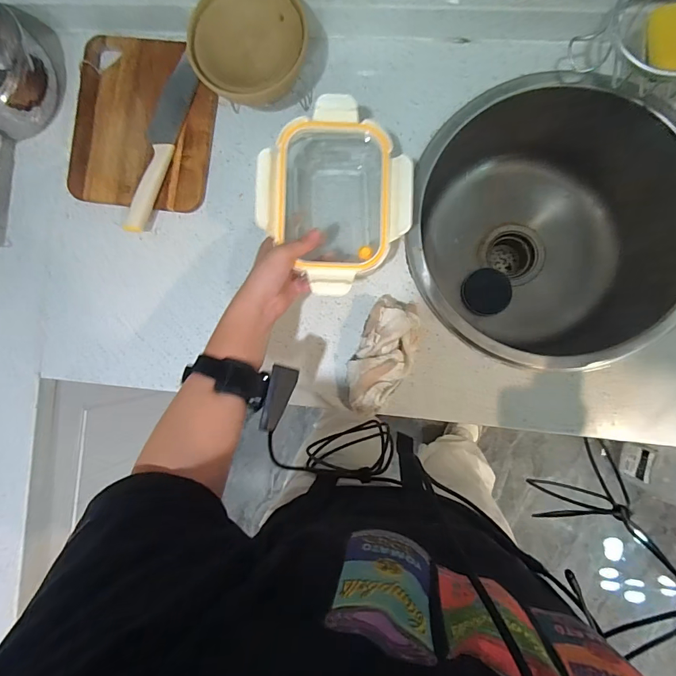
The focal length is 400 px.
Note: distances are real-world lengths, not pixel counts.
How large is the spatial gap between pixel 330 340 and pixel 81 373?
0.39 metres

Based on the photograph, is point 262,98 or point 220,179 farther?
point 220,179

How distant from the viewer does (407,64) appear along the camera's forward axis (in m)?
0.57

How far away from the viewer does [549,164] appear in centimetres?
70.6

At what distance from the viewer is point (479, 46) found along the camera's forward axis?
548 millimetres

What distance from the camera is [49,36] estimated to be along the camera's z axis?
61.2cm

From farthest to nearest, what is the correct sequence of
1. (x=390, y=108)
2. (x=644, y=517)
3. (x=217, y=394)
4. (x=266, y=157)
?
(x=644, y=517)
(x=390, y=108)
(x=266, y=157)
(x=217, y=394)

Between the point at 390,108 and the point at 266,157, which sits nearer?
the point at 266,157

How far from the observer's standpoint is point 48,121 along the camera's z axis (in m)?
0.59

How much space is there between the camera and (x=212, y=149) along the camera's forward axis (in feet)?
1.87

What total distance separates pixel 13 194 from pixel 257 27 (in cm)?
43.0

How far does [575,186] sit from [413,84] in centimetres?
33.2

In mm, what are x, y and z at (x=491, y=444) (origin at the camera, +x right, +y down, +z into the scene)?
(497, 343, 1303)

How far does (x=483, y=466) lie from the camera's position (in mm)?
1059

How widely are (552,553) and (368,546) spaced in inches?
45.11

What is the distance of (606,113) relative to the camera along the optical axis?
60.7cm

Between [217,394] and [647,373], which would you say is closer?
[217,394]

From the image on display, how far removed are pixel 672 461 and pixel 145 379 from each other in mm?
1319

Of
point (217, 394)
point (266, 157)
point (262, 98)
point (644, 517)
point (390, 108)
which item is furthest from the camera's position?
point (644, 517)

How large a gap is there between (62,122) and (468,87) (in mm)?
594

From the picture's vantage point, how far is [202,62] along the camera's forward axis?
1.638 ft

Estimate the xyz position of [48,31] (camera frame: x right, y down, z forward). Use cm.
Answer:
(-43.7, -46.2, 60.9)

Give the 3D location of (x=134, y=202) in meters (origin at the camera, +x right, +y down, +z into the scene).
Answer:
(-0.284, -0.189, 0.563)
